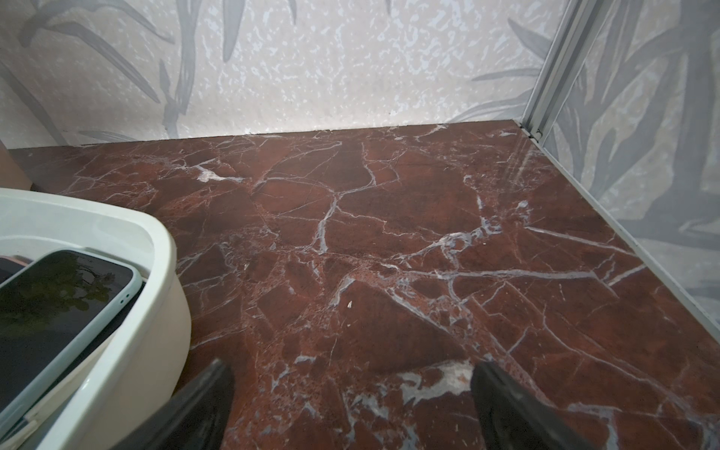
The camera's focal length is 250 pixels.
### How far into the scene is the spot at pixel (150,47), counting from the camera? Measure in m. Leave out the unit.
0.357

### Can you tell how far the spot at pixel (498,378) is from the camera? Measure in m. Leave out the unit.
0.081

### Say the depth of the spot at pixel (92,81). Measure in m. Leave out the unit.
0.384

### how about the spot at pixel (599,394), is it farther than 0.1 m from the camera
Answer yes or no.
Yes.

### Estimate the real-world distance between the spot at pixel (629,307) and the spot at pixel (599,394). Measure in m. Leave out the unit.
0.076

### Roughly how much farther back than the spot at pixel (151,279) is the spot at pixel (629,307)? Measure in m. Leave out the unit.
0.057

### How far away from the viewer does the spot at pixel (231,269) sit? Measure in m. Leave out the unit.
0.229

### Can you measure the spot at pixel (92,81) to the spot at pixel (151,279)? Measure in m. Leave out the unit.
0.450

